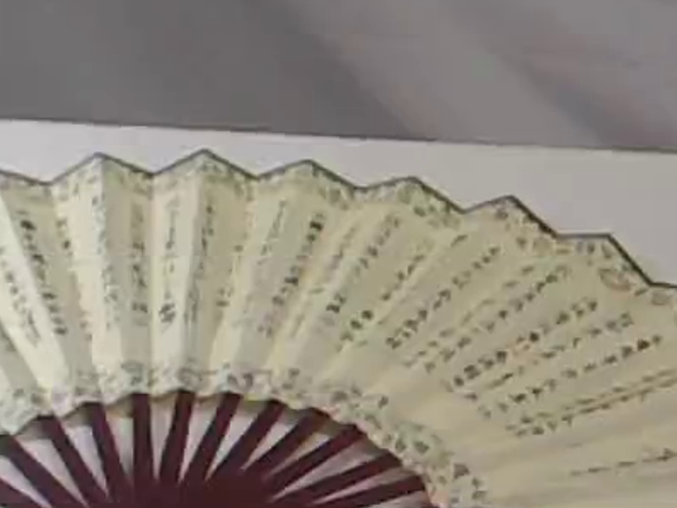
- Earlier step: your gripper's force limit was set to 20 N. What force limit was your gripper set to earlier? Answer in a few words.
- 20 N
- Estimate the true distance between pixel (224, 295) and pixel (181, 478).
- Just about 0.127 m.
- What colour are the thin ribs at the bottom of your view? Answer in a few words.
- Dark reddish-brown
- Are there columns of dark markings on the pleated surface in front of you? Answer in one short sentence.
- Yes, there are columns of dark markings on it.
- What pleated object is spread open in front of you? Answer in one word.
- Fan
- From where this photo was taken, how far away is pixel (224, 295)?
- 0.729 m from the camera.
- Which would the camera see as farther away: pixel (287, 295) or pixel (145, 138)?
- It would be pixel (145, 138).
- How far would I have to move to get from pixel (196, 111) to the fan @ (219, 326) in a straight line?
- Around 1.053 m.
